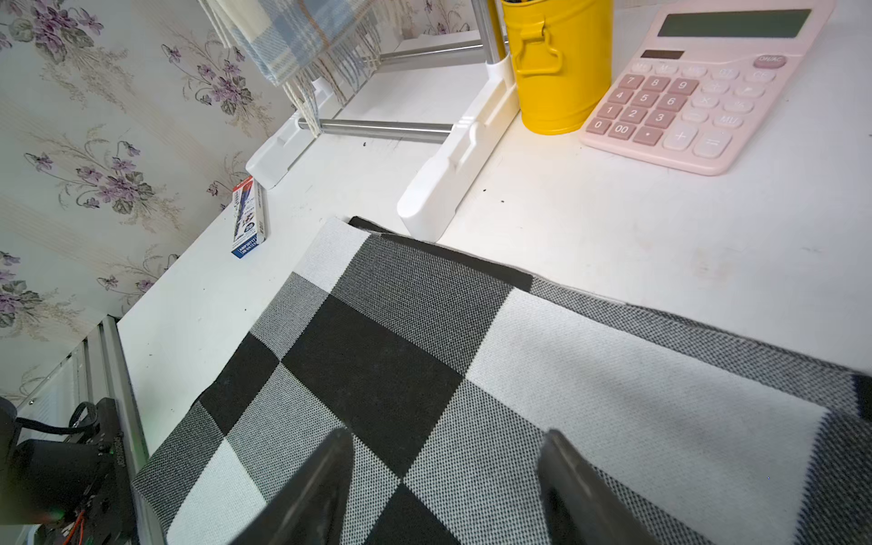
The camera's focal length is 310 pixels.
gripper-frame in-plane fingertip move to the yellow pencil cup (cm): right by 10.4 and up by 11.4
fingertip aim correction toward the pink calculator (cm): right by 20.7 and up by 9.7
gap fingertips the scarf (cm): 14.1
